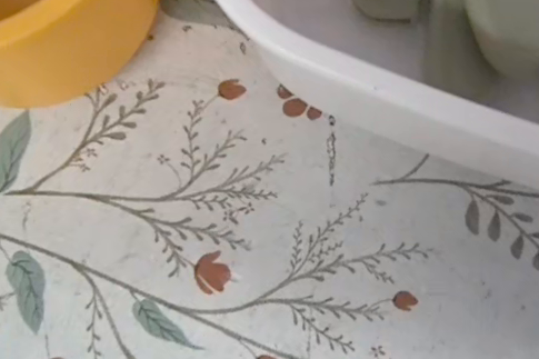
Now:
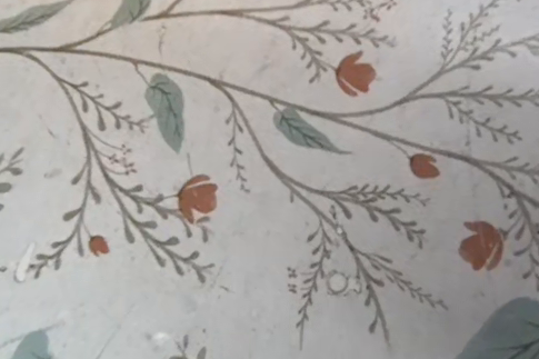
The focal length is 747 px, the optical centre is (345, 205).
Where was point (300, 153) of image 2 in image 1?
[156, 345]
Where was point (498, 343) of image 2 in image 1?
out of view
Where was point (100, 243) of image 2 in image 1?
out of view
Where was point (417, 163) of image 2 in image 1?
out of view
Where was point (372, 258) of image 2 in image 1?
out of view
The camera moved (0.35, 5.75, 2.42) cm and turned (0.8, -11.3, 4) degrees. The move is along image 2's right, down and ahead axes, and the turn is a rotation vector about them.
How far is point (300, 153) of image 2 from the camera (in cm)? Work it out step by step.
In image 1: (156, 345)
Lens distortion: small, but non-square pixels can throw off triangulation
Estimated depth ≈ 20.4 cm
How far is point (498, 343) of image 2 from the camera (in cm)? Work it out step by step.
In image 1: out of view, so can't triangulate
Estimated depth ≈ 18.3 cm
